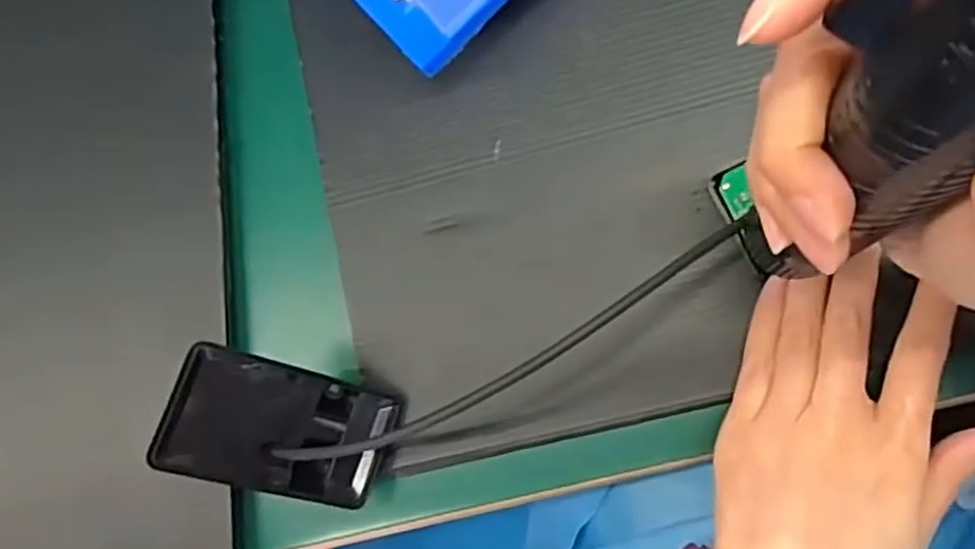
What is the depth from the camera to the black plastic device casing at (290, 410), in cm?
29.8
